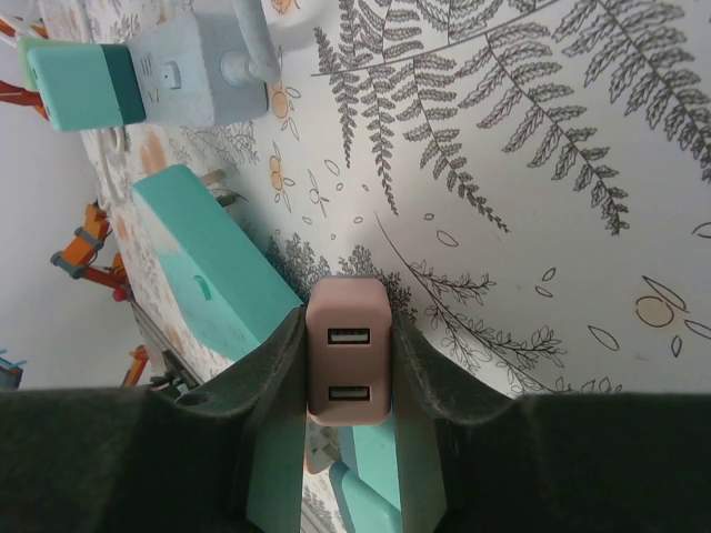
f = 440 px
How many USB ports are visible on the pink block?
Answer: Two ports.
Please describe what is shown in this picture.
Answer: A dark gripper holds a pink block with two USB ports above a white surface printed with ferns and leafy branches, with teal and white objects lying nearby.
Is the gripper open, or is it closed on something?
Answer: The gripper is closed on a pink block.
